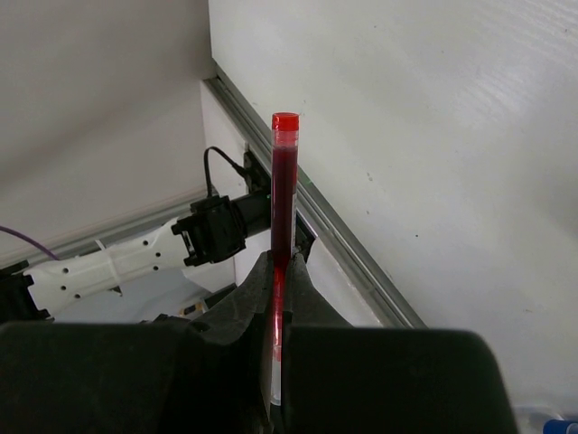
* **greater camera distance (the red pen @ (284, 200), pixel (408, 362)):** the red pen @ (284, 200)
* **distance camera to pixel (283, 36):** 37.7cm
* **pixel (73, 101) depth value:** 56.8cm
